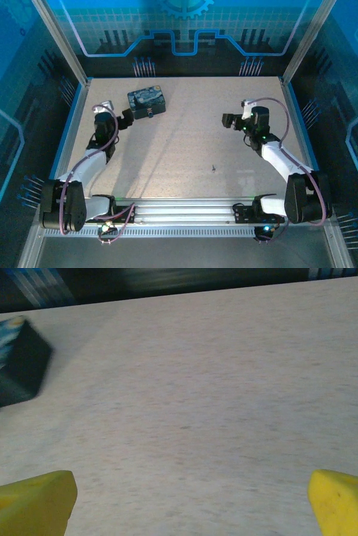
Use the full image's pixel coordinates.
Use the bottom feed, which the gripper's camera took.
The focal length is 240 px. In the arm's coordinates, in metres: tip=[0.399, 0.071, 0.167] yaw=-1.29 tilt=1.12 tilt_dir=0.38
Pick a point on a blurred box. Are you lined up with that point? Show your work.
Blurred box: pixel (15, 366)
Where the gripper would land if lowered vertically: (227, 531)
Gap right in the picture ≈ -0.284 m
Gap up in the picture ≈ 0.215 m
Picture right, in the arm's axes = (cos(yaw), sin(yaw)) = (cos(-1.29), sin(-1.29)) = (0.277, -0.961)
Picture up, in the arm's axes = (-sin(yaw), cos(yaw)) = (0.961, 0.277)
Move = gap right * picture right + gap up * picture up = -0.284 * (0.277, -0.961) + 0.215 * (0.961, 0.277) = (0.128, 0.332) m
New position = tip + move = (0.399, 0.071) + (0.128, 0.332) = (0.527, 0.403) m
Length of the move = sqrt(0.128^2 + 0.332^2) = 0.356 m
Lined up (within 0.02 m)? 0.356 >= 0.02, so no
